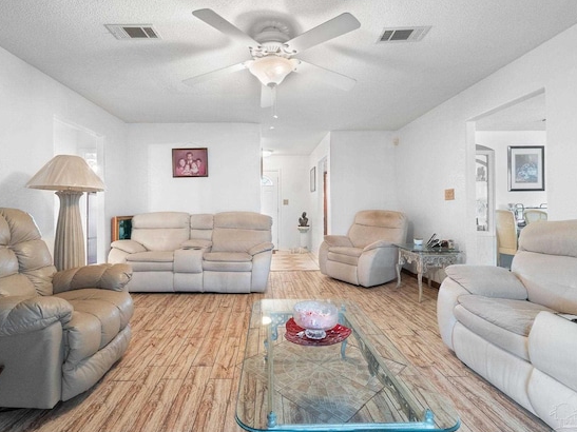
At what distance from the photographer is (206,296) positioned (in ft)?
12.5

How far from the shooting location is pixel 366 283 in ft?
13.3

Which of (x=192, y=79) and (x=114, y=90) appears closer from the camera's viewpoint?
(x=192, y=79)

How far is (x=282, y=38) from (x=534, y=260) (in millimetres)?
2413

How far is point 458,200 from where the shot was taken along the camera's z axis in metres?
3.80

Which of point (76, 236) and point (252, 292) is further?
point (252, 292)

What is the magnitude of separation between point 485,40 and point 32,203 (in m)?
4.15

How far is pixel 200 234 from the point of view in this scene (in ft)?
14.6

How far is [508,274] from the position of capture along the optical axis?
2.34m

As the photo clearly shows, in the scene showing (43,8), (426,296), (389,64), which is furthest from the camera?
(426,296)

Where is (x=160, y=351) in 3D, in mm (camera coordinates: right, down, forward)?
(-977, 1031, 2297)

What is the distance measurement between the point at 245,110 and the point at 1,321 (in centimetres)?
348

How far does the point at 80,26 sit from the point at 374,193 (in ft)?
15.1

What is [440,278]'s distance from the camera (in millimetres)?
4156

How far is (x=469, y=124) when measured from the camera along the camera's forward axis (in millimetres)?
3658

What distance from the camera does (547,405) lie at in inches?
58.9

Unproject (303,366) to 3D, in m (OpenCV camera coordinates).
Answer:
(0.07, 0.75, 1.55)

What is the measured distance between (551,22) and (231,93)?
2.82 metres

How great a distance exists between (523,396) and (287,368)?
4.03 ft

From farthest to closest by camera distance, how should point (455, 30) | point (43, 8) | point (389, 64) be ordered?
point (389, 64)
point (455, 30)
point (43, 8)

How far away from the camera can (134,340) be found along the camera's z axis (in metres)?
2.46

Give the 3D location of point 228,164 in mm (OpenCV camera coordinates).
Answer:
(-978, -821, 4877)
